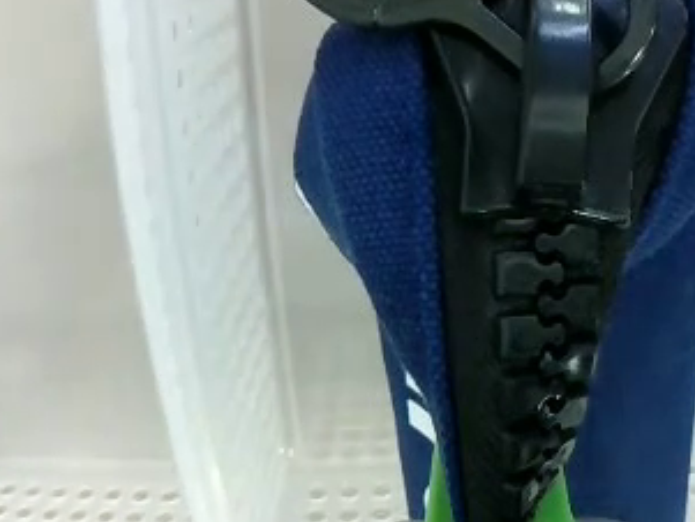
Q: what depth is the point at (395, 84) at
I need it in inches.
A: About 3.6 inches from the camera.
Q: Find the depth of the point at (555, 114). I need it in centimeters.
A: Estimated at 8.6 centimeters.
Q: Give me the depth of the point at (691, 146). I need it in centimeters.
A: 8.9 centimeters, roughly.
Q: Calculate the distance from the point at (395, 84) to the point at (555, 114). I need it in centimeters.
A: approx 1.8 centimeters
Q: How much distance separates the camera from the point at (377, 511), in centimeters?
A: Estimated at 29.0 centimeters.
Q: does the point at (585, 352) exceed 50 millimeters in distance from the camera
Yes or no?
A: yes
